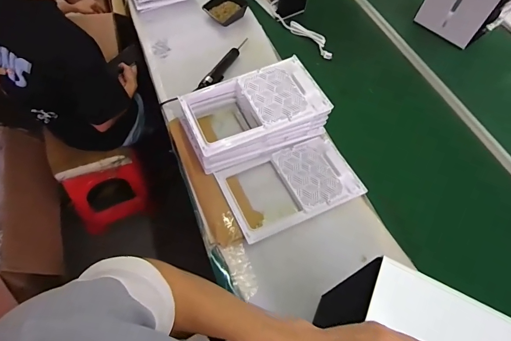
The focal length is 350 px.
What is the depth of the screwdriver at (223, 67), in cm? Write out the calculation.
Edges: (247, 38), (198, 89)
Actual span across the view: about 23.6 cm
Apparent span = sqrt((247 - 198)^2 + (89 - 38)^2) = 71 px
Depth = focal length * actual span / apparent span = 350 * 23.6 / 71 = 116.3 cm
